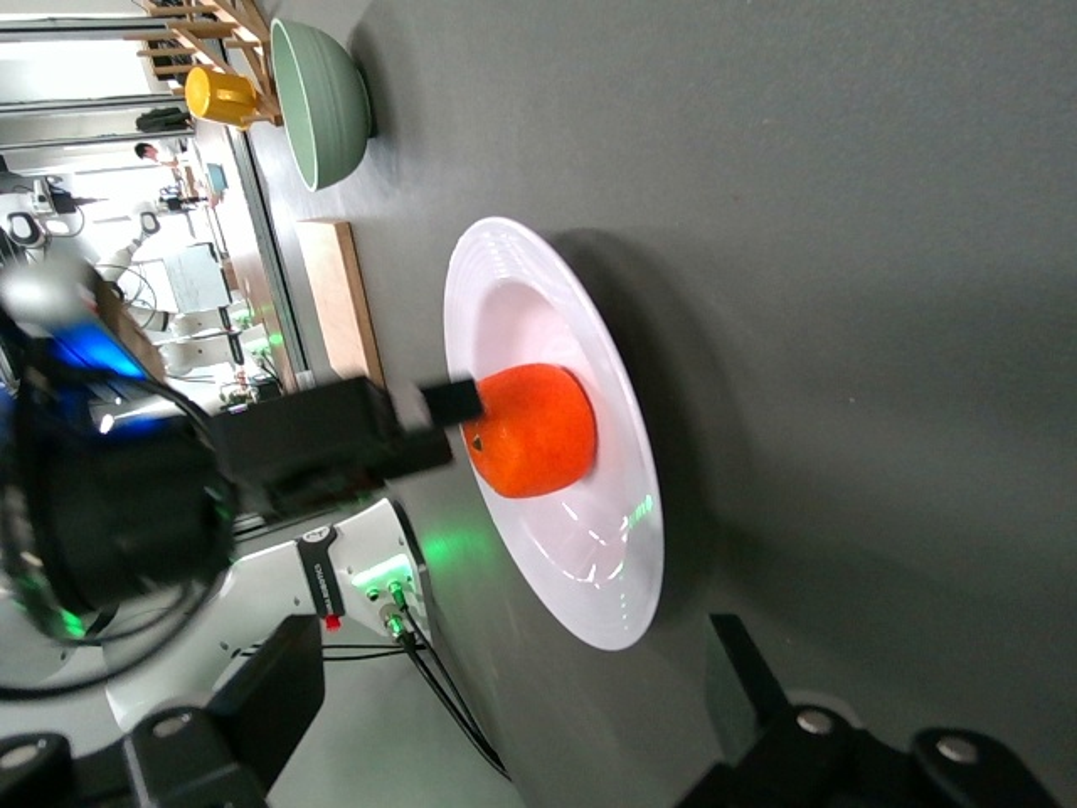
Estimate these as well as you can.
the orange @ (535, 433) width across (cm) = 7
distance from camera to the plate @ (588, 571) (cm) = 33
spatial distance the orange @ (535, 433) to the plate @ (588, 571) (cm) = 8
